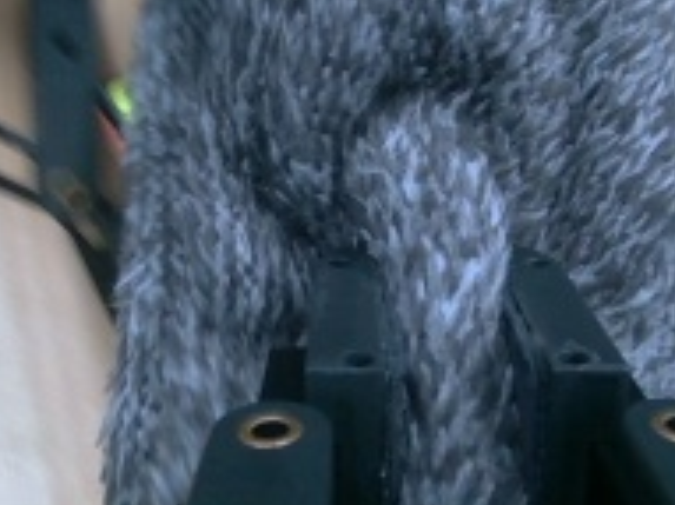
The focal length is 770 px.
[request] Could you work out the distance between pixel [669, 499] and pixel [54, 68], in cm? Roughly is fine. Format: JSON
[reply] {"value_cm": 10}
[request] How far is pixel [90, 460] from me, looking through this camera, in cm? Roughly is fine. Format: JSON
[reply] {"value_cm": 18}
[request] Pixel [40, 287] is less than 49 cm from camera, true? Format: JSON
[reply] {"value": true}
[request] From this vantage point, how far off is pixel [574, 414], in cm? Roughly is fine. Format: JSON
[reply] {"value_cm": 7}
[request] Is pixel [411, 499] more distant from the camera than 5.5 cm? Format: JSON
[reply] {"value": true}
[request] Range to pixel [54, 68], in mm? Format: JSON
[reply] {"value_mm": 120}
